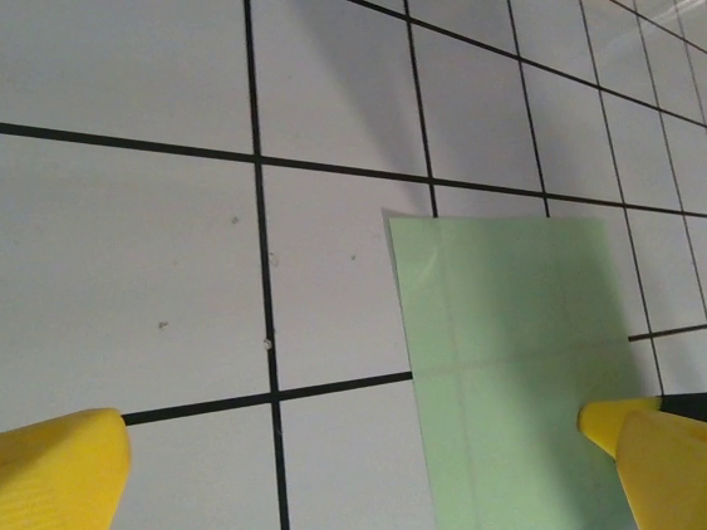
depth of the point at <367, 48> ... 0.263 m
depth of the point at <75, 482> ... 0.080 m
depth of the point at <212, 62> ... 0.213 m
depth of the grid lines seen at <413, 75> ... 0.278 m
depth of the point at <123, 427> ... 0.095 m
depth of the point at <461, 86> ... 0.300 m
